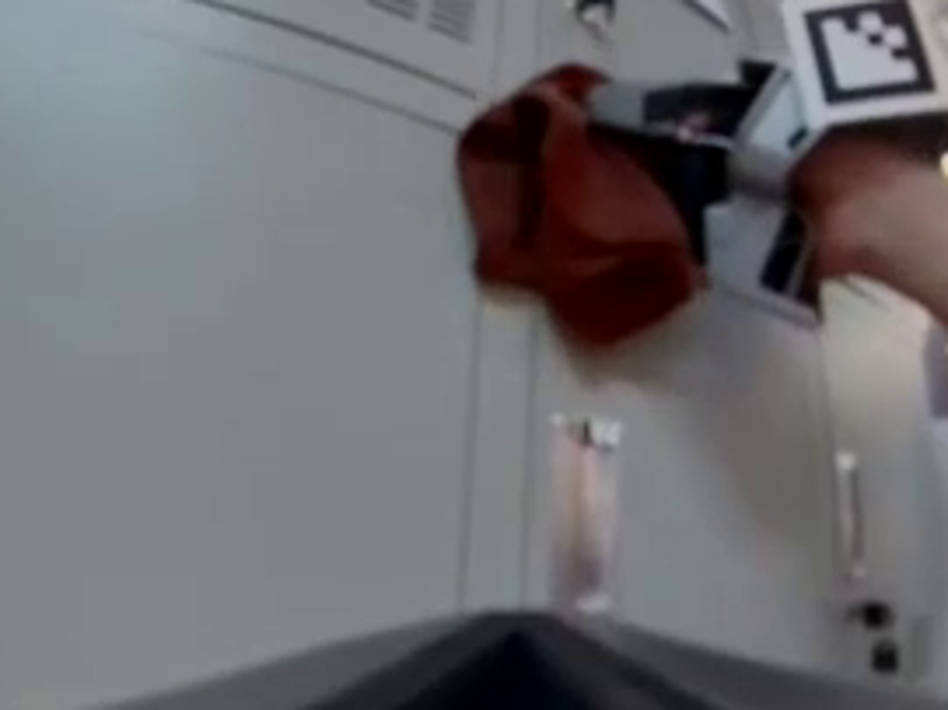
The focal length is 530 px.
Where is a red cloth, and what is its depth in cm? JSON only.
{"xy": [568, 225], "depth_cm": 24.9}
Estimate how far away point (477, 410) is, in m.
0.239
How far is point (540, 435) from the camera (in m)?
0.254
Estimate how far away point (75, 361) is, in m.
0.159
